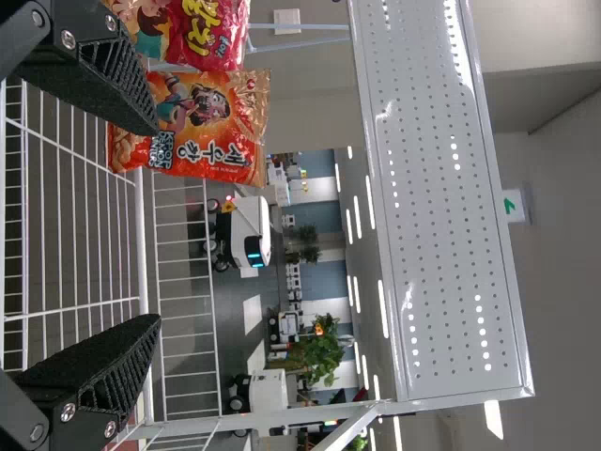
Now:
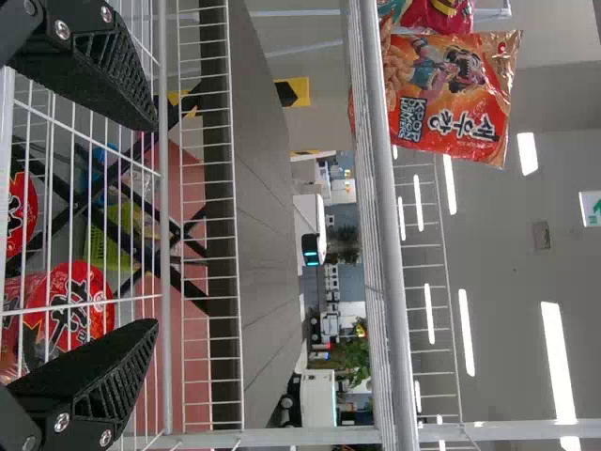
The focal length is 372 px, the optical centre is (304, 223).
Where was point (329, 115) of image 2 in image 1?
[287, 117]
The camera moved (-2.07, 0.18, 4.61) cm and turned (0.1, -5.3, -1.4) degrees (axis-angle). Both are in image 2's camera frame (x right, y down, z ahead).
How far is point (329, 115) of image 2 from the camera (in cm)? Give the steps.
Same point in image 1: (287, 117)
Lens distortion: small
Corrected for the turn = (287, 117) rotated by (-0.1, 5.3, 1.4) degrees = (324, 118)
Shift in x = 324 - 329 = -5 px, too small to triangulate
Depth ≈ 181.2 cm
